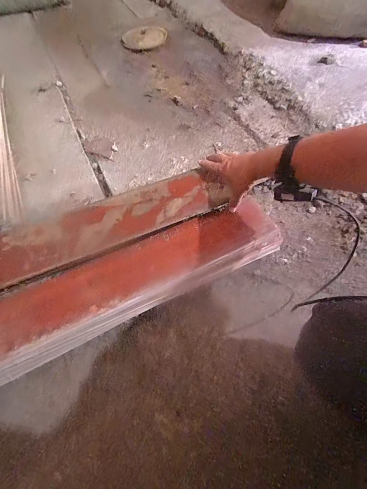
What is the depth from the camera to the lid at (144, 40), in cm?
108.0
